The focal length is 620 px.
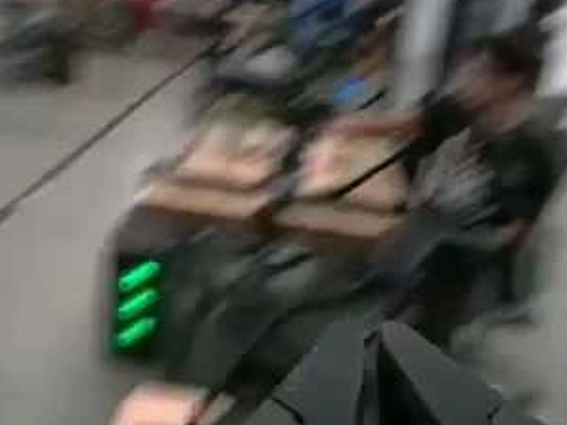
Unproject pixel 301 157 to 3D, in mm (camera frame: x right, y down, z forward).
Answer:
(69, -194, 2250)

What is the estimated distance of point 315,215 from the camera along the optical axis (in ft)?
6.113

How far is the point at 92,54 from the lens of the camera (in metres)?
5.039

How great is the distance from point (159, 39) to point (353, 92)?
239.9 centimetres

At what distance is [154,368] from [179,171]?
0.849 m

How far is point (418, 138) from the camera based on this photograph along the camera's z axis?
208.2cm

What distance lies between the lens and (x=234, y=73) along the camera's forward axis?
3191mm

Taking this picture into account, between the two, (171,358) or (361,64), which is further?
(361,64)

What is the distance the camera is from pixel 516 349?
265.1 centimetres

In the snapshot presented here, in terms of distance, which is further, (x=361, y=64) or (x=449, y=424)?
(x=361, y=64)

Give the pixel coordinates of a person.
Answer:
(500, 146)

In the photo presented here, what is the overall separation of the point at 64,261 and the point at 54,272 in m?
0.115

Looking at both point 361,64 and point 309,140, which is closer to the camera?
point 309,140

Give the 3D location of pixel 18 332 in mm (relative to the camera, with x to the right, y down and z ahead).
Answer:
(-1052, 479, 2510)

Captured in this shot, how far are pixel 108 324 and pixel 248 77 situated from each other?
142.3 cm

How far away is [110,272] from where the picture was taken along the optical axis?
7.444 feet

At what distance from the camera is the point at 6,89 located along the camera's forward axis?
5.249 metres

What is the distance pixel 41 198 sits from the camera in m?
3.667
